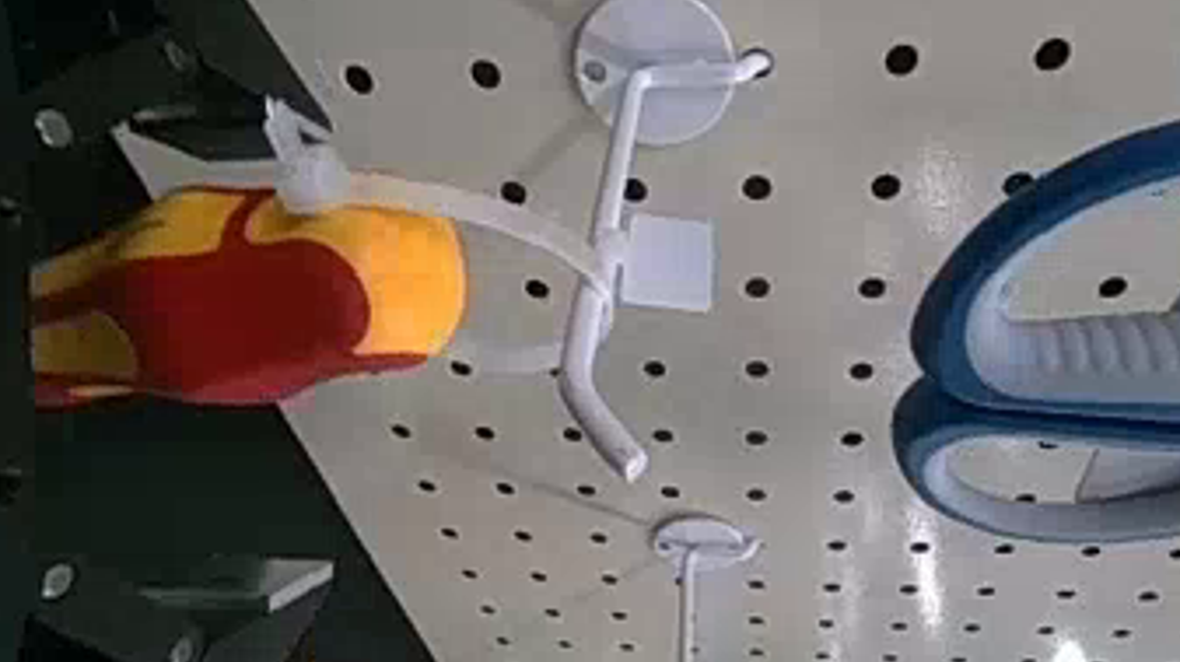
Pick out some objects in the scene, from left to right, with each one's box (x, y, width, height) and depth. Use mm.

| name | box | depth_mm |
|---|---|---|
| red and yellow object | [32, 189, 434, 217] | 97 |
| white metal hook | [560, 53, 214, 430] | 99 |

